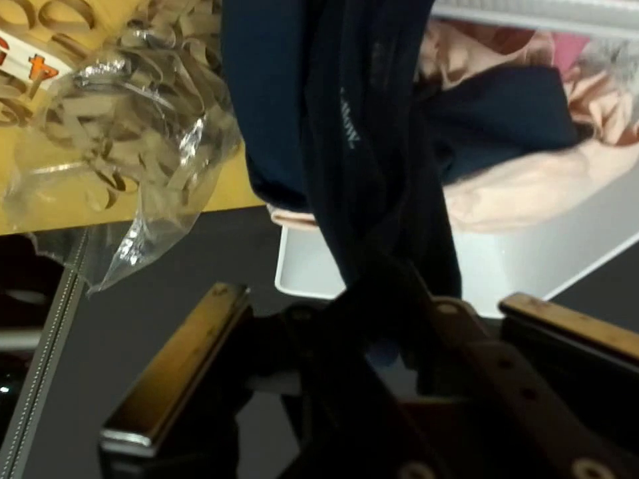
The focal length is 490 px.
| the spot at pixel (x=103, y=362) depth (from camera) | 27.1in. |
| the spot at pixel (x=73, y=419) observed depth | 25.8in. |
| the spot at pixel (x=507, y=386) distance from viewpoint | 3.6in. |
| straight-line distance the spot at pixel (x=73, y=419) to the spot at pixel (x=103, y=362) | 3.2in. |
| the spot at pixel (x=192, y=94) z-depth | 13.9in. |
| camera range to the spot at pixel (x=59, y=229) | 14.9in. |
